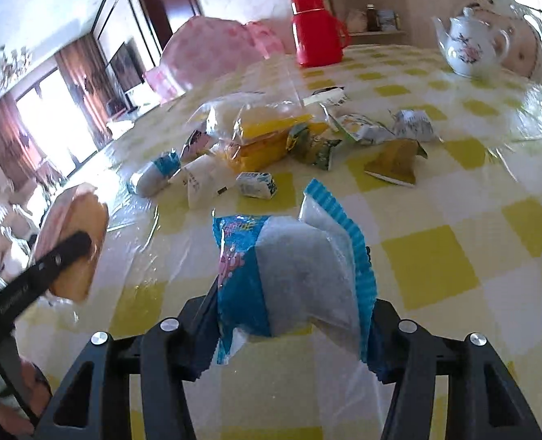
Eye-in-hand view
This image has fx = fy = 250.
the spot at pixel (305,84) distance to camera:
0.48 m
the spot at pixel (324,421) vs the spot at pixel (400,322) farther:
the spot at pixel (324,421)
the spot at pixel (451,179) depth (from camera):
0.18 m
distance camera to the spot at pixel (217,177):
0.26 m
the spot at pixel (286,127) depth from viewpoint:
0.23 m
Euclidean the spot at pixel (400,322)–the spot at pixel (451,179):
0.18 m
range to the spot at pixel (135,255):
0.23 m
